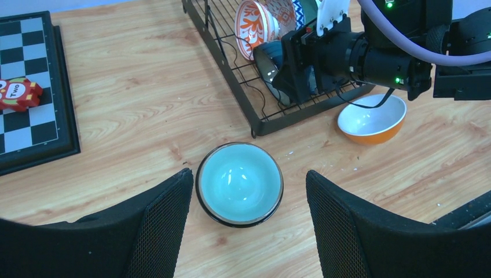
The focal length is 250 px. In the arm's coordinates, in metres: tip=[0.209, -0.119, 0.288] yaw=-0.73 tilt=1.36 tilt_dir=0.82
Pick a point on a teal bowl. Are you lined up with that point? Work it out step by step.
Teal bowl: at (239, 176)
Spot straight below the gripper: (233, 228)
Error right in the image ~ 0.006 m
Error up in the image ~ 0.083 m
Image right, in the arm's axes = (cos(yaw), sin(yaw)) = (cos(-0.73), sin(-0.73)) = (0.745, -0.667)
Image up, in the arm's axes = (-sin(yaw), cos(yaw)) = (0.667, 0.745)
Move = error right * image right + error up * image up = 0.006 * (0.745, -0.667) + 0.083 * (0.667, 0.745) = (0.060, 0.058) m
Target = tip + move = (0.209, -0.119) + (0.060, 0.058) = (0.269, -0.061) m
Length of the move = sqrt(0.060**2 + 0.058**2) = 0.083 m
Lined up (within 0.02 m)? 0.083 >= 0.02, so no
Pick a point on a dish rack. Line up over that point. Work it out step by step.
Dish rack: at (253, 92)
Spot straight below the gripper: (233, 228)
Error right in the image ~ 0.029 m
Error up in the image ~ 0.280 m
Image right, in the arm's axes = (cos(yaw), sin(yaw)) = (cos(-0.73), sin(-0.73)) = (0.745, -0.667)
Image up, in the arm's axes = (-sin(yaw), cos(yaw)) = (0.667, 0.745)
Move = error right * image right + error up * image up = 0.029 * (0.745, -0.667) + 0.280 * (0.667, 0.745) = (0.208, 0.189) m
Target = tip + move = (0.209, -0.119) + (0.208, 0.189) = (0.417, 0.070) m
Length of the move = sqrt(0.208**2 + 0.189**2) = 0.281 m
Lined up already (within 0.02 m)? 0.281 >= 0.02, so no
